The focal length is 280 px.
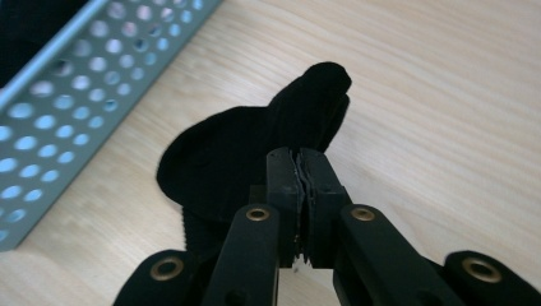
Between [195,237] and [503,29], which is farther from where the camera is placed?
[503,29]

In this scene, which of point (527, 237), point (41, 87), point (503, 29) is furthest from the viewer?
point (503, 29)

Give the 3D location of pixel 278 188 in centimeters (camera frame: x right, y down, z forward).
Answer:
(0.3, 1.0, 8.0)

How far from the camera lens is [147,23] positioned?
0.602 feet

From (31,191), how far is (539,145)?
344 mm

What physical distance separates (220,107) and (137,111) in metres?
0.066

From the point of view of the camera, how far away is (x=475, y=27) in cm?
22.8

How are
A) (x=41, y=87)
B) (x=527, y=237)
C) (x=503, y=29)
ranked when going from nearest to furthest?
1. (x=41, y=87)
2. (x=527, y=237)
3. (x=503, y=29)

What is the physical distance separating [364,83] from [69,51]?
19.4 cm

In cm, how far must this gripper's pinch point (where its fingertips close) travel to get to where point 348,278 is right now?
5.1

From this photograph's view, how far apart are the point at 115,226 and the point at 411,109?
231 mm

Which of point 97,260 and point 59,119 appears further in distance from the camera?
point 97,260

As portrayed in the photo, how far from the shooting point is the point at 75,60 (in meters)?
0.153

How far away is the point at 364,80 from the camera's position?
217 millimetres

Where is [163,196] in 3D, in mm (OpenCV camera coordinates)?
(-75, 32, 197)

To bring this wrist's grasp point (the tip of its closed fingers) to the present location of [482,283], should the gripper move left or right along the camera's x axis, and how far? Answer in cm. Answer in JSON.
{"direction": "right", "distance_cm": 3.0}

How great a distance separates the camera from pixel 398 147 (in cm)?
20.0

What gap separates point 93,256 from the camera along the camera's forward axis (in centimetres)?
18.6

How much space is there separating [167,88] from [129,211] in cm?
9.8

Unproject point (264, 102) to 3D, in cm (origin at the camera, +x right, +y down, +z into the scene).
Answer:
(-0.4, -3.9, 21.5)

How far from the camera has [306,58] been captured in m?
0.226

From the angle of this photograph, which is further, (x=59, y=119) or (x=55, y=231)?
(x=55, y=231)

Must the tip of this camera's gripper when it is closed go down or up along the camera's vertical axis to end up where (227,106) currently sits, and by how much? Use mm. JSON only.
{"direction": "up", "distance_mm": 42}

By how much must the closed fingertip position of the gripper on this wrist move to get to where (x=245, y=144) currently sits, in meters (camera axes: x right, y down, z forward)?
(-0.026, -0.012, 0.088)

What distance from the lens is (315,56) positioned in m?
0.226

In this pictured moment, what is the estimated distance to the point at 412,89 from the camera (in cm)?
21.4

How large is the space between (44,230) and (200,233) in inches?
4.41
